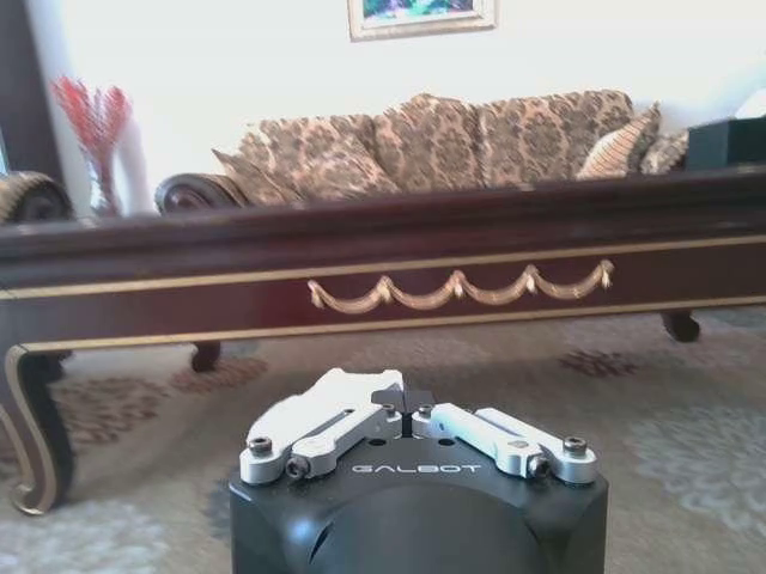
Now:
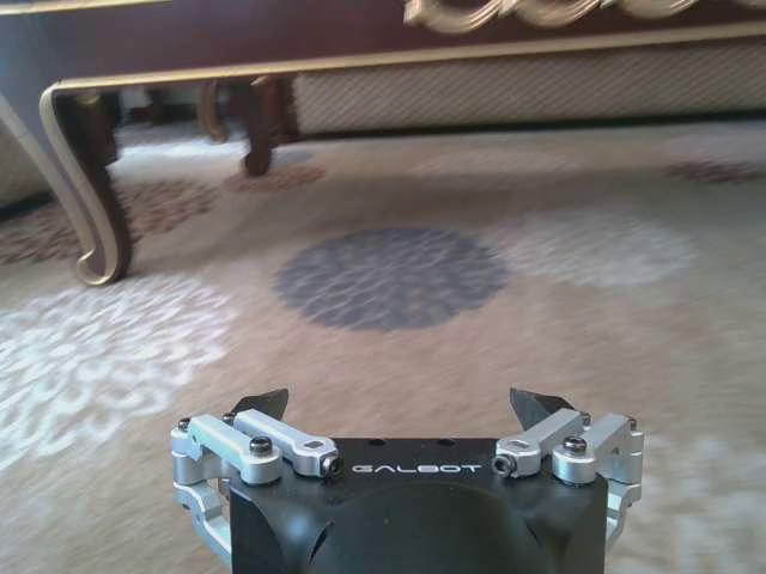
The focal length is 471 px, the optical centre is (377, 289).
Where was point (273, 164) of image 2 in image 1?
[221, 356]
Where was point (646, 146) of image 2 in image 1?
[549, 332]
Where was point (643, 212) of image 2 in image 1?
[537, 412]
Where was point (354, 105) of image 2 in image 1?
hidden
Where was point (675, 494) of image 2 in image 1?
out of view
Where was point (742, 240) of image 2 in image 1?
[612, 443]
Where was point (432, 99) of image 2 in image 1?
hidden
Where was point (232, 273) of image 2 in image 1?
[168, 495]
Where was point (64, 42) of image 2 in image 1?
[37, 315]
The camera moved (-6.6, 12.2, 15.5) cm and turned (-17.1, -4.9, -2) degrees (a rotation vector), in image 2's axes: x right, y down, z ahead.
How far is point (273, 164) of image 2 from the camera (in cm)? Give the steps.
Match in image 1: (221, 356)
Lens distortion: small
Corrected for the turn = (221, 356) rotated by (17.1, 4.9, 2) degrees = (265, 210)
Parallax in y = 210 - 164 = 46 px
Pixels from centre = 210 - 289 = -79 px
Depth = (focal length * move down - pixels from centre * move ahead) / parallax = (471 * 12.2 - (-79) * 15.5) / 46 = (5746.2 - (-1224.5)) / 46 = 6970.7 / 46 = 151.5 cm
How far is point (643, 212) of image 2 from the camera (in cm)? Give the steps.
Match in image 1: (537, 412)
Lens distortion: small
Corrected for the turn = (537, 412) rotated by (17.1, 4.9, 2) degrees = (575, 276)
Parallax in x = 575 - 643 = -68 px
Pixels from centre = 575 - 377 = 198 px
Depth = (focal length * move right - pixels from centre * move ahead) / parallax = (471 * (-6.6) - 198 * 15.5) / (-68) = (-3108.6 - 3069) / (-68) = -6177.6 / (-68) = 90.8 cm
